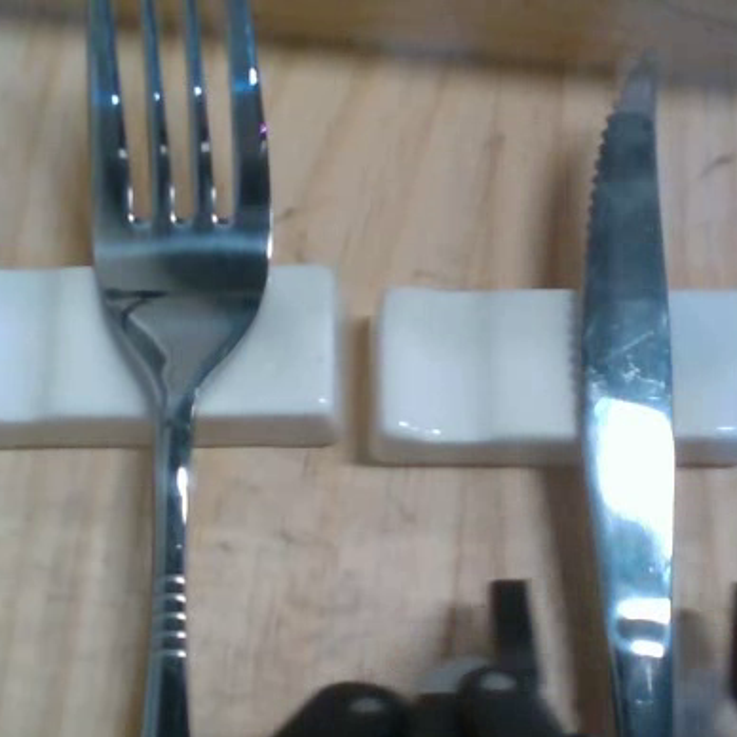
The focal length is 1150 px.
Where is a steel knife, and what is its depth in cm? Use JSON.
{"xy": [629, 378], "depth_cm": 21.5}
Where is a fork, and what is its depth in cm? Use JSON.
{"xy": [179, 285], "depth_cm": 20.8}
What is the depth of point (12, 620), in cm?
21.6
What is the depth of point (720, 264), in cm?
24.4
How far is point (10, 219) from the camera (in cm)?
23.9
